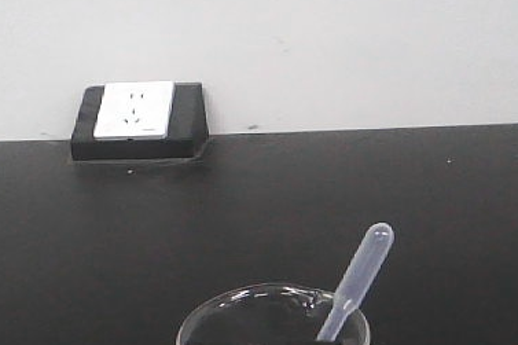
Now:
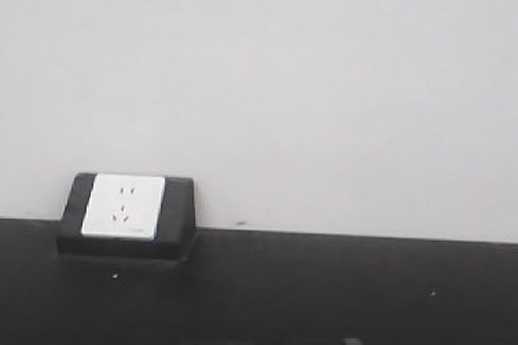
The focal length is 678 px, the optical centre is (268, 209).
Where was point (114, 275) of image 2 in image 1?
[129, 171]
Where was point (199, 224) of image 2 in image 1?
[211, 131]
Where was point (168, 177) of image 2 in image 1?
[176, 83]
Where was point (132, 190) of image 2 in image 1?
[142, 95]
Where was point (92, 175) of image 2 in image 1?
[102, 86]
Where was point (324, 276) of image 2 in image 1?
[338, 159]
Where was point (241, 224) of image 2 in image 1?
[252, 128]
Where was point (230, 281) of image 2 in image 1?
[243, 167]
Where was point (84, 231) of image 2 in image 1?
[97, 135]
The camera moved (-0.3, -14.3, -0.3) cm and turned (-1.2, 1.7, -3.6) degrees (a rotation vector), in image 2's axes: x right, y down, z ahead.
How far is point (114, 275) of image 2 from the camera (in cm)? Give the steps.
Match in image 1: (129, 171)
Lens distortion: small
Corrected for the turn = (129, 171) rotated by (1.2, -1.7, 3.6) degrees = (111, 147)
Shift in y = 147 - 275 = -128 px
Pixels from centre = 147 - 209 = -62 px
Depth = (focal length * move down - pixels from centre * move ahead) / shift = (678 * (-14.3) - (-62) * (-0.3)) / (-128) = (-9695.4 - 18.6) / (-128) = -9714 / (-128) = 75.9 cm
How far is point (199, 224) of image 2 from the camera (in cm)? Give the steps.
Match in image 1: (211, 131)
Lens distortion: small
Corrected for the turn = (211, 131) rotated by (1.2, -1.7, 3.6) degrees = (196, 112)
Shift in y = 112 - 224 = -112 px
Pixels from centre = 112 - 209 = -97 px
Depth = (focal length * move down - pixels from centre * move ahead) / shift = (678 * (-14.3) - (-97) * (-0.3)) / (-112) = (-9695.4 - 29.1) / (-112) = -9724.5 / (-112) = 86.8 cm
